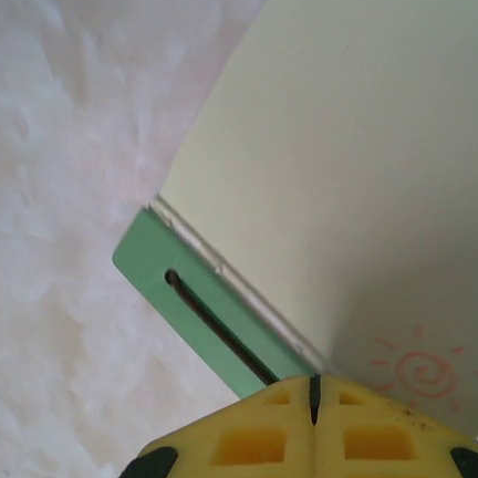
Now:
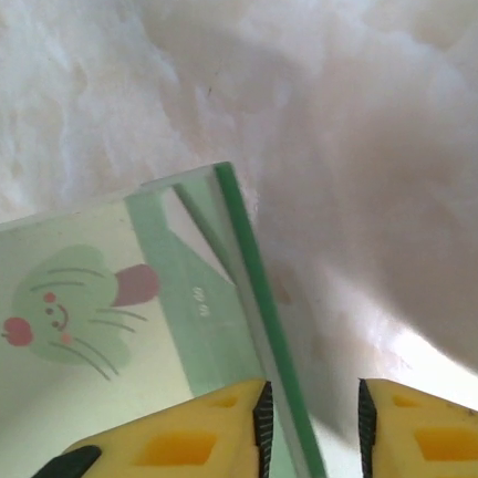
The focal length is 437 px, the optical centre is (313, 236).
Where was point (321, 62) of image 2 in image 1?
[215, 24]
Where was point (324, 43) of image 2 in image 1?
[220, 7]
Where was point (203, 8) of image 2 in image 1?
out of view
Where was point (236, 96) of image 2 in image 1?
[127, 49]
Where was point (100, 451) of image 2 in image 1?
on the gripper
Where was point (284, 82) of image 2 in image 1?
[178, 40]
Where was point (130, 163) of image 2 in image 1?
out of view
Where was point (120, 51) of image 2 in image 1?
out of view
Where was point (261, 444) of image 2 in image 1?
on the gripper
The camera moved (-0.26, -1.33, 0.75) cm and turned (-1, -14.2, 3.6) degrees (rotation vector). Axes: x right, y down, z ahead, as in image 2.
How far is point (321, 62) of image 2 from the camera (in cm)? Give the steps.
Same point in image 1: (215, 24)
Lens distortion: small
Corrected for the turn = (215, 24) rotated by (1, 14.2, -3.6) degrees = (311, 24)
Shift in y = 24 - 62 = -38 px
Pixels from centre = 24 - 236 = -212 px
Depth = (focal length * move down - pixels from centre * move ahead) / shift = (437 * (-1.33) - (-212) * 0.75) / (-38) = (-581.21 - (-159)) / (-38) = -422.21 / (-38) = 11.1 cm
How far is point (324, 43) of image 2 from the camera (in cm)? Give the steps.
Same point in image 1: (220, 7)
Lens distortion: small
Corrected for the turn = (220, 7) rotated by (1, 14.2, -3.6) degrees = (315, 6)
Shift in y = 6 - 43 = -37 px
Pixels from centre = 6 - 236 = -230 px
Depth = (focal length * move down - pixels from centre * move ahead) / shift = (437 * (-1.33) - (-230) * 0.75) / (-37) = (-581.21 - (-172.5)) / (-37) = -408.71 / (-37) = 11.0 cm
